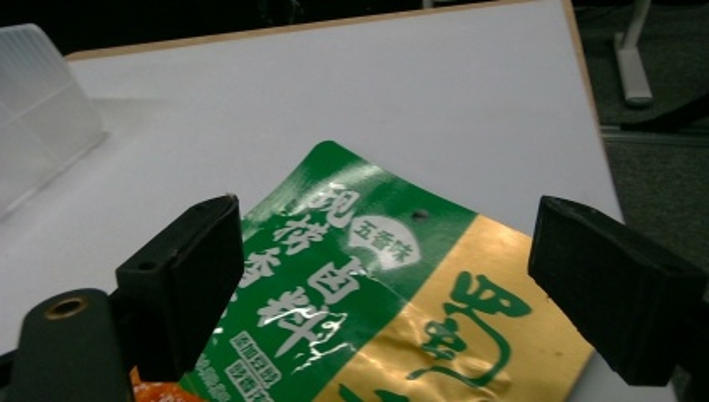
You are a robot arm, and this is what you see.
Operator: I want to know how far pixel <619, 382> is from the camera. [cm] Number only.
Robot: 11.8
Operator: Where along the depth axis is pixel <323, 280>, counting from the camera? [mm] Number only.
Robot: 157
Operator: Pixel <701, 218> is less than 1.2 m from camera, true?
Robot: yep
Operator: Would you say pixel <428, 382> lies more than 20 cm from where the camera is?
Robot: nope
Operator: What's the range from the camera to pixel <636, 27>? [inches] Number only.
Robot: 49.8
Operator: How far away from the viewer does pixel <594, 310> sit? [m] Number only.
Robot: 0.075
